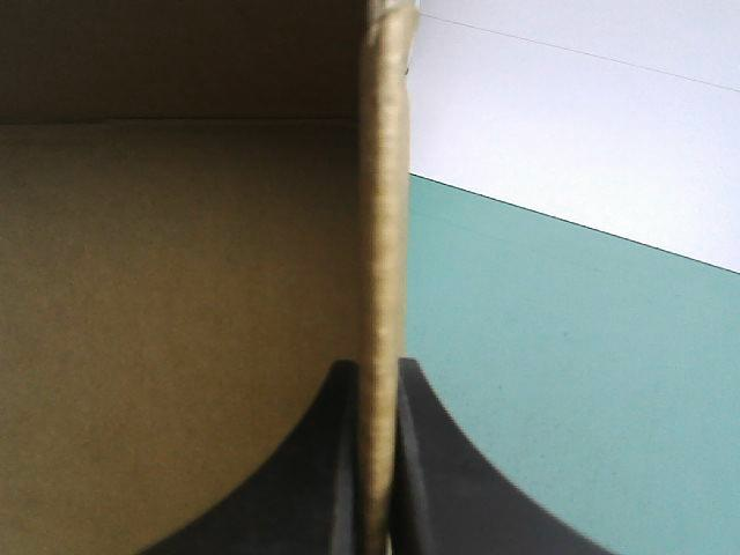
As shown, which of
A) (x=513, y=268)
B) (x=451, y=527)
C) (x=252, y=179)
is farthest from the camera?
(x=513, y=268)

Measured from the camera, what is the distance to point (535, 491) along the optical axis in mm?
444

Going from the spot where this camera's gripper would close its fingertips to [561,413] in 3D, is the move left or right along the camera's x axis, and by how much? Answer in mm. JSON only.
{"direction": "right", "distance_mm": 160}

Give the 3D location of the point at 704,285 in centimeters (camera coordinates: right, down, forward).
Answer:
(33.1, 3.4, 56.8)

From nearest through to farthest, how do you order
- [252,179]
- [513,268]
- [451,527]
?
1. [451,527]
2. [252,179]
3. [513,268]

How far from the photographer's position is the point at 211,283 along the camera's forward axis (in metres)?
0.207

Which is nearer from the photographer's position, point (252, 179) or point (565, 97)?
point (252, 179)

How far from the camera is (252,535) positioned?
0.062 meters

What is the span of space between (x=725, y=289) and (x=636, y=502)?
0.806 ft

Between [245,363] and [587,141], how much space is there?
525mm

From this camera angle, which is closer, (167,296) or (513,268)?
(167,296)

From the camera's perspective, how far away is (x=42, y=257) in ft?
0.693

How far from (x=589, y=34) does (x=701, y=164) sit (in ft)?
0.596

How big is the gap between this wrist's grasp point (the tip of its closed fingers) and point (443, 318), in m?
0.413

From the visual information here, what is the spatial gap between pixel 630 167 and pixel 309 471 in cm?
61.9

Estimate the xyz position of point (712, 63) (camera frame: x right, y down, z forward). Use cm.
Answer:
(35.4, -19.4, 59.4)

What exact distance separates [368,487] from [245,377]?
0.409 ft

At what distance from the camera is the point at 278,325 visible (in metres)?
0.205

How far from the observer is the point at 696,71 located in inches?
23.55

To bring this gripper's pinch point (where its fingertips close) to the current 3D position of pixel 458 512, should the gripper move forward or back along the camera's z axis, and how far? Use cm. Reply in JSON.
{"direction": "back", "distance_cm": 5.4}

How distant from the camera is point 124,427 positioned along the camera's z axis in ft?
0.687

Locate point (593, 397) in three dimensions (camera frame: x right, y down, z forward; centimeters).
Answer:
(19.2, 12.5, 49.2)

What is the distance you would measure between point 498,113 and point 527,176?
0.252 feet

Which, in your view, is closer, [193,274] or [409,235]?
[193,274]

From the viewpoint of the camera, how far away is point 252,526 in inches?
2.51

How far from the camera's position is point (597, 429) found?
18.71 inches

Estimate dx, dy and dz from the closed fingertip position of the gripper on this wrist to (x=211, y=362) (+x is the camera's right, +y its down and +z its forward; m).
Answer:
(-0.058, 0.008, 0.085)
